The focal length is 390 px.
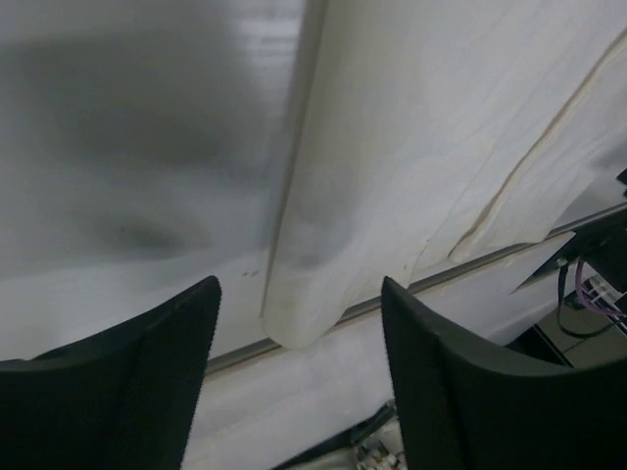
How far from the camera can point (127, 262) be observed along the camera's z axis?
139 millimetres

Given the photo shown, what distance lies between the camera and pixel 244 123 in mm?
116

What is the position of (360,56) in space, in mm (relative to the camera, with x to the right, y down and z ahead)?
(14, -55, 115)

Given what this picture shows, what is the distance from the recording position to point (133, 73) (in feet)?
0.30

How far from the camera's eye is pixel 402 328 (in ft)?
0.36

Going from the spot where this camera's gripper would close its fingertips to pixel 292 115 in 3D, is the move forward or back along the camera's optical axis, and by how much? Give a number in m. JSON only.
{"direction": "back", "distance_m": 0.028}

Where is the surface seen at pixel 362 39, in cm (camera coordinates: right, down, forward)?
(1.4, -5.8, 11.2)

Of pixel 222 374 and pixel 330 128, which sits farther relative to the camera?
pixel 222 374

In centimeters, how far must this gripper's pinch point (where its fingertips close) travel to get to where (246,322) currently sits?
8.6

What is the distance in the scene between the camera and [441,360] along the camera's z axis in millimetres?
77

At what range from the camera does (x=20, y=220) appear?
10.7 cm

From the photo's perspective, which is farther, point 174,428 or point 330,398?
point 330,398

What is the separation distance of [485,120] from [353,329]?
181 mm

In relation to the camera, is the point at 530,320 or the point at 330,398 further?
the point at 530,320

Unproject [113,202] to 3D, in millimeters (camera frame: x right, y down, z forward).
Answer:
(-61, -11, 116)

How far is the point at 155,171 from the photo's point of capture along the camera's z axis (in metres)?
0.12

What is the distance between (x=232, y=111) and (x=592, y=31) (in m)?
0.16

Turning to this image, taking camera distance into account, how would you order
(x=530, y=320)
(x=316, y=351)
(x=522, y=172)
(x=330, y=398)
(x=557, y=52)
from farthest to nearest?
(x=530, y=320) → (x=330, y=398) → (x=316, y=351) → (x=522, y=172) → (x=557, y=52)

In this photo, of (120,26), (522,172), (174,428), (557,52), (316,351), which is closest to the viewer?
(120,26)

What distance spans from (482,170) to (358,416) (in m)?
0.66

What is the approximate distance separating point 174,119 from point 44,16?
35 mm

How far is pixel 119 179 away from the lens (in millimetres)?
111

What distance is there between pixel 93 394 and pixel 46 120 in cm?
6.5

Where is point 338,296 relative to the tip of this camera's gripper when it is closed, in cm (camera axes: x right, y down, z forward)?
(2.1, 1.8, 8.2)

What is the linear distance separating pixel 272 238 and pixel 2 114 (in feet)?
0.34

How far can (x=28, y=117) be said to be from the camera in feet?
0.29

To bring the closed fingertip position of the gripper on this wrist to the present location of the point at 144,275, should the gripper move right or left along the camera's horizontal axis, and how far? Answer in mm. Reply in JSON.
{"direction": "left", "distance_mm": 59}
